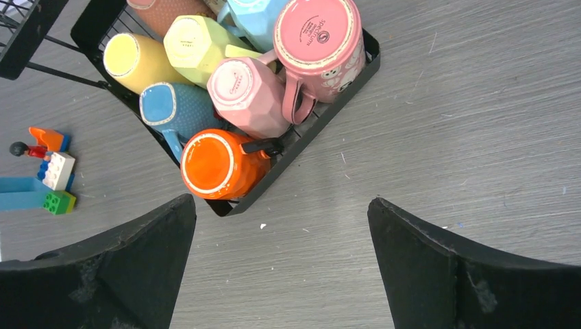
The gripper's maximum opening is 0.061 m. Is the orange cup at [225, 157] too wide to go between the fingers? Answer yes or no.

Yes.

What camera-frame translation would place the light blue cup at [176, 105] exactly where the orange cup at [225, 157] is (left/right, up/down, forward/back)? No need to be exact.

0.06 m to the right / 0.06 m down / 0.00 m back.

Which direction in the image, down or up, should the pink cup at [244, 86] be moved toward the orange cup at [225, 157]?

Down.

